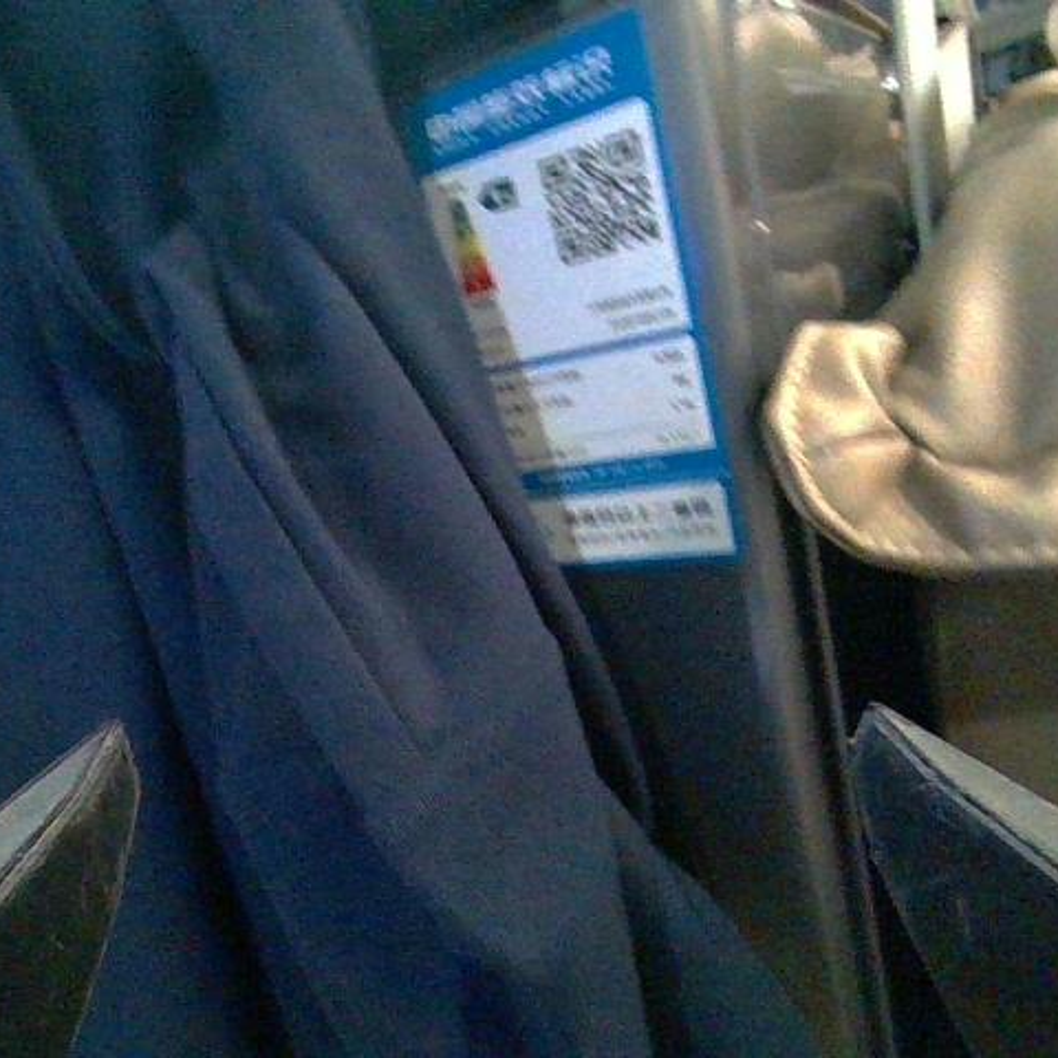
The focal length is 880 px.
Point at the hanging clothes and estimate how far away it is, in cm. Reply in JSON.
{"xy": [292, 664], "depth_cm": 15.7}
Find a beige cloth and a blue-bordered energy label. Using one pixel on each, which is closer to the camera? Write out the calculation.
Beige cloth: pixel (948, 397), depth: about 19.9 cm
Blue-bordered energy label: pixel (589, 307), depth: about 22.3 cm
Comparison: 19.9 < 22.3
Answer: beige cloth
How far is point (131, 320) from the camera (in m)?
0.210
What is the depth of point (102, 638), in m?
0.231
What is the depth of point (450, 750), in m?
0.155
